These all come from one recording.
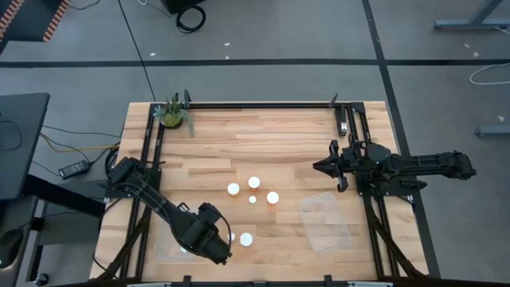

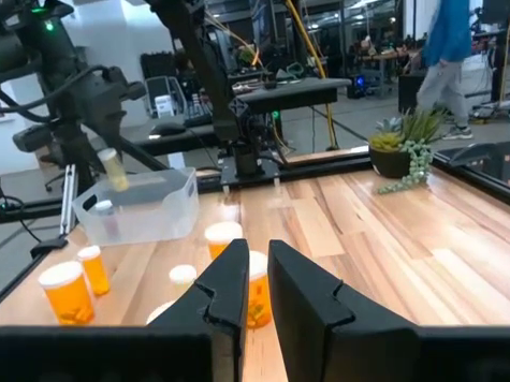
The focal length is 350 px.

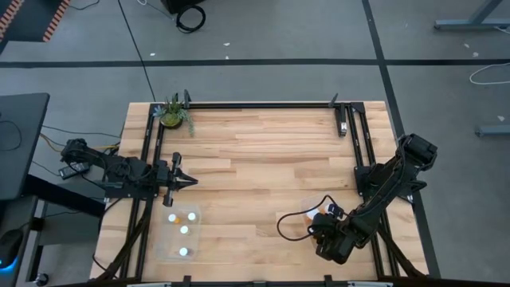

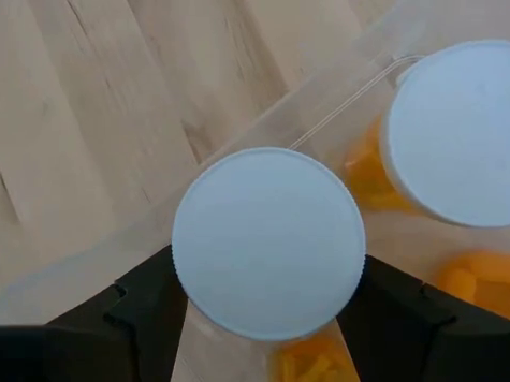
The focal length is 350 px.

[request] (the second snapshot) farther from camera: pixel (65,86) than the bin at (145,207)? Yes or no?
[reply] no
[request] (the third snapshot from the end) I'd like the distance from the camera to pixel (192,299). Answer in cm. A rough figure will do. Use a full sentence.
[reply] The z-distance from the camera to pixel (192,299) is 7 centimetres.
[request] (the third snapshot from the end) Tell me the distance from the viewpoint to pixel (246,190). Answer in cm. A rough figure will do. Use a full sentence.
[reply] The distance from the camera to pixel (246,190) is 75 centimetres.
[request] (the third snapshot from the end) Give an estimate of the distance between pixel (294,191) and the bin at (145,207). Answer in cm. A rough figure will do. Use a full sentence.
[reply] The actual distance between pixel (294,191) and the bin at (145,207) is close to 30 centimetres.
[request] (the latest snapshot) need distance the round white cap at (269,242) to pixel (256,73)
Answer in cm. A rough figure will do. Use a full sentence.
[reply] As the crow flies, the round white cap at (269,242) to pixel (256,73) is 11 centimetres.
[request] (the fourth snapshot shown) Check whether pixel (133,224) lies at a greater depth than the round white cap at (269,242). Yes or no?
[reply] yes
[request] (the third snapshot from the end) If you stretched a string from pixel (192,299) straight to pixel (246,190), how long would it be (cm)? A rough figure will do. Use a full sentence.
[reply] The 3D distance between pixel (192,299) and pixel (246,190) comes to 68 centimetres.
